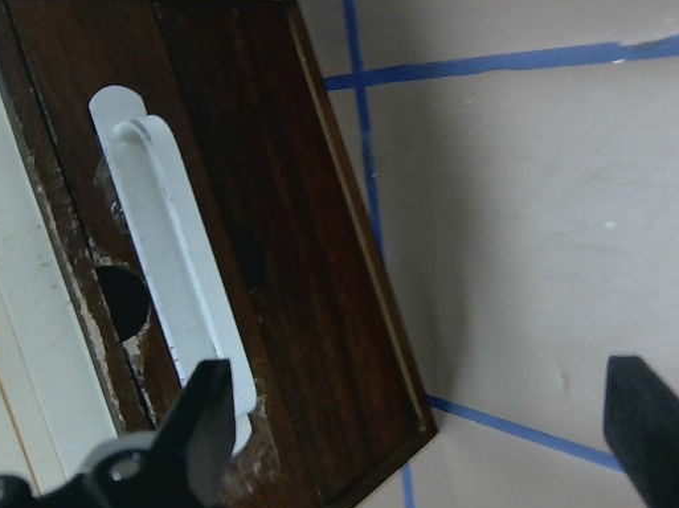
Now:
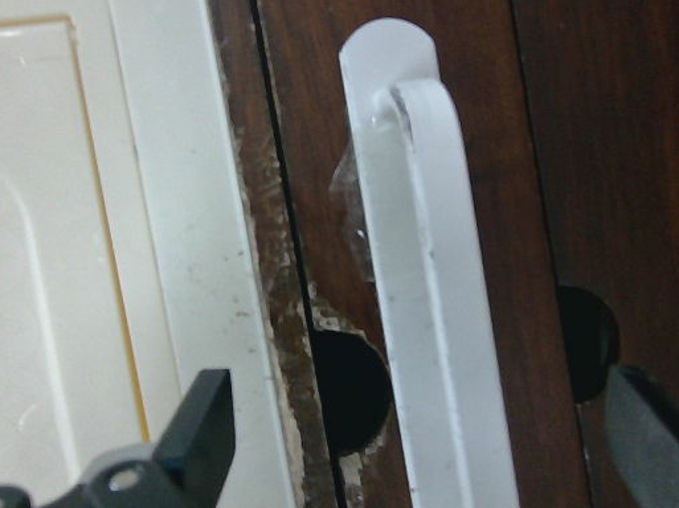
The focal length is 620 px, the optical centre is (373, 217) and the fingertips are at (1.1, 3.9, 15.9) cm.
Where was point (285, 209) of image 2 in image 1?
[68, 195]
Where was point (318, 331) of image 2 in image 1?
[98, 267]
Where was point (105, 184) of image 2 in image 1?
out of view
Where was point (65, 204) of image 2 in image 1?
out of view
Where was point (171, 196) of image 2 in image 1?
out of view
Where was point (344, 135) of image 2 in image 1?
[98, 151]
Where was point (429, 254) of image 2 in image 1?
[170, 200]
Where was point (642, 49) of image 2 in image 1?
[248, 103]
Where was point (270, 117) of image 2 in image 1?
[50, 142]
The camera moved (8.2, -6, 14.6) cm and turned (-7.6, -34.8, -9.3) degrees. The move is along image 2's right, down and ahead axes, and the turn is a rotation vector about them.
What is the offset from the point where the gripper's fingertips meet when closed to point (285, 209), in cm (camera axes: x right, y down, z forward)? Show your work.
In image 1: (68, 195)
Lens distortion: small
Without the rotation = (68, 195) rotated by (7.6, 34.8, 9.3) degrees = (478, 100)
Disparity in x = 478 − 285 = 193 px
Pixels from centre = 478 − 373 = 105 px
Depth = (focal length × move right − pixels from centre × move ahead) / disparity = (620 × 8.2 − 105 × 14.6) / 193 = (5084 − 1533) / 193 = 3551 / 193 = 18.4 cm
Right of the camera = (x − centre x) × depth / focal length = (285 − 373) × 18.4 / 620 = -2.6 cm
Down from the camera = (y − centre y) × depth / focal length = (209 − 217) × 18.4 / 620 = -0.2 cm
Offset = (right, down, depth) − fingertips = (-2.6, -0.2, 18.4) − (1.1, 3.9, 15.9) = (-3.7, -4.1, 2.5) cm
Between the fingers? no
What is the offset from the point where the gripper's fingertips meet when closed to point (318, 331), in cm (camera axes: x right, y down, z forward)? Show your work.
In image 1: (98, 267)
Lens distortion: small
Without the rotation = (98, 267) rotated by (7.6, 34.8, 9.3) degrees = (494, 170)
Disparity in x = 494 − 318 = 176 px
Pixels from centre = 494 − 373 = 121 px
Depth = (focal length × move right − pixels from centre × move ahead) / disparity = (620 × 8.2 − 121 × 14.6) / 176 = (5084 − 1766.6) / 176 = 3317.4 / 176 = 18.8 cm
Right of the camera = (x − centre x) × depth / focal length = (318 − 373) × 18.8 / 620 = -1.7 cm
Down from the camera = (y − centre y) × depth / focal length = (331 − 217) × 18.8 / 620 = 3.5 cm
Offset = (right, down, depth) − fingertips = (-1.7, 3.5, 18.8) − (1.1, 3.9, 15.9) = (-2.8, -0.4, 2.9) cm
Between the fingers? no
